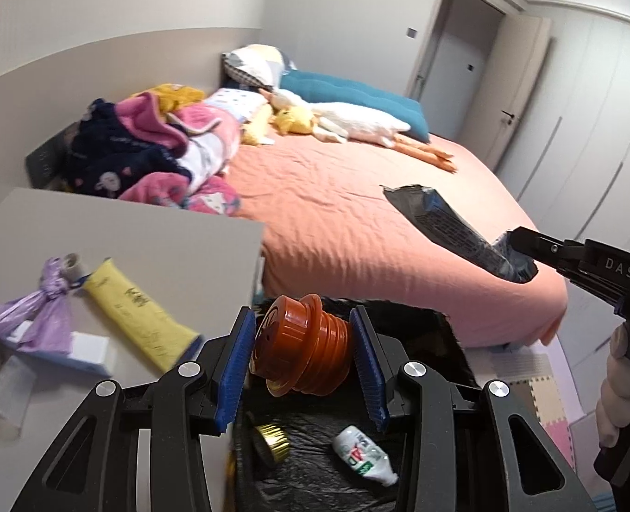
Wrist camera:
Operator: Estimate the camera's range to the orange ribbed cap at (297, 350). [cm]
Robot: 9.6 centimetres
Operator: Is the wrapper at (446, 230) at less than 9 centimetres from the camera? Yes or no?
Robot: No
Operator: Work out how much farther the small white bottle at (365, 456) lies from the camera than the white box at (85, 350) does. [cm]
Robot: 23.6 centimetres
Operator: Checking: how far is the orange ribbed cap at (297, 350) from the yellow tube at (135, 313) (cm)?
Robot: 19.7 centimetres
Operator: At what distance from the camera does the yellow tube at (135, 313) appear (cm)?
Robot: 21.6 centimetres
Operator: Say which is nearer to the lens: the grey table at (140, 253) or the gold cap at (272, 439).
Robot: The grey table
Operator: How far back from the lens is the black-lined trash bin at (441, 341) (cm)?
Robot: 42.4 centimetres
